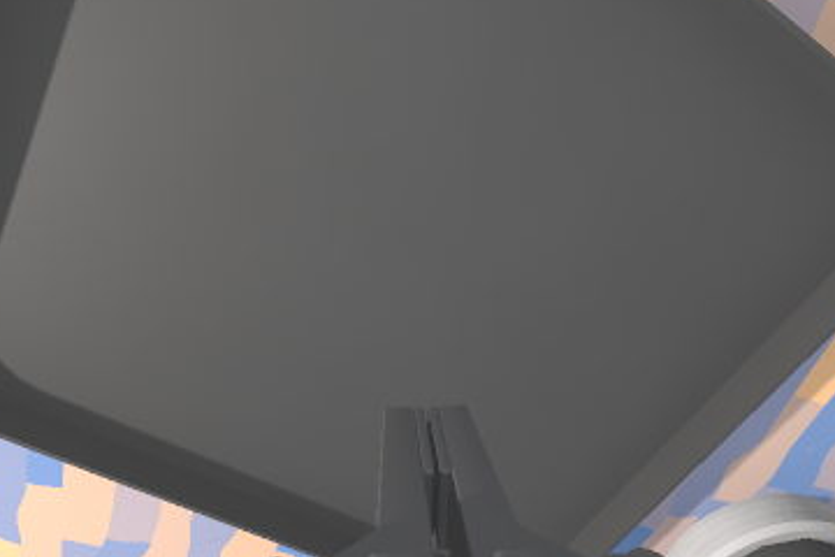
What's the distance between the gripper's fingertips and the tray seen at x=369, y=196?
It's 11.0 cm.
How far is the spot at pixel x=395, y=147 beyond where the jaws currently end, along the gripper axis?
About 10.5 cm along the axis.
